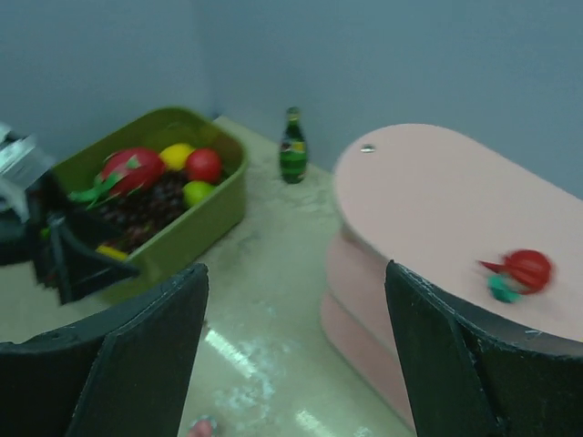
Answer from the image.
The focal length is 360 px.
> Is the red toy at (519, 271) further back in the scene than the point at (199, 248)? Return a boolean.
false
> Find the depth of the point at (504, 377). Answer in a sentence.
Seen from the camera, the point at (504, 377) lies at a depth of 2.4 inches.
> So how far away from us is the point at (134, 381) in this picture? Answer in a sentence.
The depth of the point at (134, 381) is 3.2 inches.
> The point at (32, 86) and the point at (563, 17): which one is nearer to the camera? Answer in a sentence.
Between the point at (32, 86) and the point at (563, 17), the lens is nearest to the point at (563, 17).
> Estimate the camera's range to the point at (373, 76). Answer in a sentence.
The photo places the point at (373, 76) at a depth of 24.4 inches.
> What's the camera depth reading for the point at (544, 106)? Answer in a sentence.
Seen from the camera, the point at (544, 106) lies at a depth of 18.8 inches.
